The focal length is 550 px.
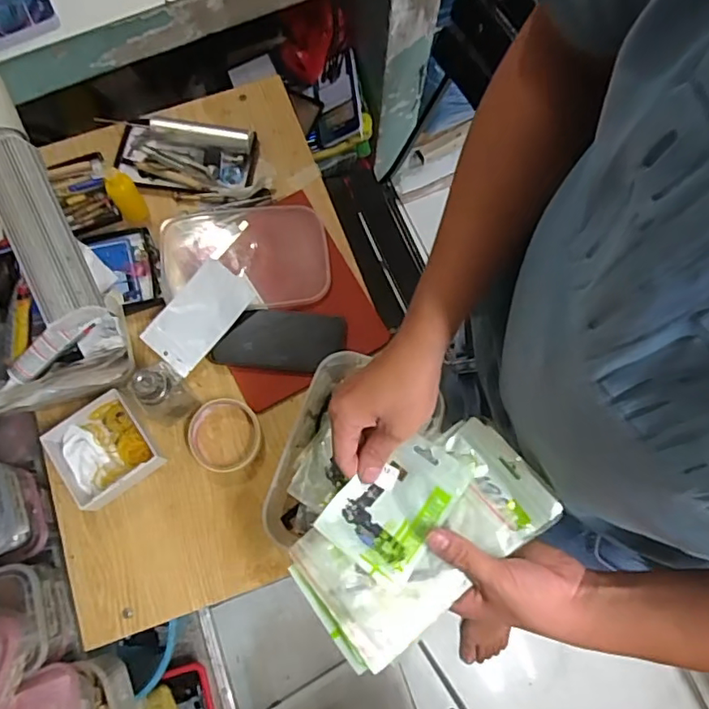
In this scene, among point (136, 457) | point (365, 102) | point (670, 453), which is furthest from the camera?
point (365, 102)

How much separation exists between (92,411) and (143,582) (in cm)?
20.6

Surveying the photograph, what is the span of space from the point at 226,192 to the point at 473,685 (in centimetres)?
118.5

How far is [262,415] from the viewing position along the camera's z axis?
671 millimetres

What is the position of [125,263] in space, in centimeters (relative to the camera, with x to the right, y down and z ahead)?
(-29.4, -11.7, 68.3)

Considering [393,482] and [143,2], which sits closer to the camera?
[393,482]

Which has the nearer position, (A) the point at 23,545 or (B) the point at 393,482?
(B) the point at 393,482

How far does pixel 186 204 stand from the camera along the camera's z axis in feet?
2.392

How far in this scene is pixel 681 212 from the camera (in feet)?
0.758

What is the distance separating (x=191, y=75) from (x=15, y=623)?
41.11 inches

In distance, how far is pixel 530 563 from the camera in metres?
0.440

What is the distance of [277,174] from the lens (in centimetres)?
74.9

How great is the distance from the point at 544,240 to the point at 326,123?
2.761ft

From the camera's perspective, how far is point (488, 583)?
426 mm

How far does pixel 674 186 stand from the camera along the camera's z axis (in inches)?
9.13

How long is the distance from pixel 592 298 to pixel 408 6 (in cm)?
81.7

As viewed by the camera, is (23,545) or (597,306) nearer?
(597,306)

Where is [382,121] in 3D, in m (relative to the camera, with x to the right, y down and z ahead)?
(0.056, -0.486, 1.143)

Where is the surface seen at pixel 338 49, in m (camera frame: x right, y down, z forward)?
(-0.032, -0.574, 1.029)

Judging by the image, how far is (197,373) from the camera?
678 millimetres

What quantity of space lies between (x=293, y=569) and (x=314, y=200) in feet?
1.579

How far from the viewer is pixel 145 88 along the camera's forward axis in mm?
1142

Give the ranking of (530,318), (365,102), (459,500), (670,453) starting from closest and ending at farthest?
(670,453) → (530,318) → (459,500) → (365,102)
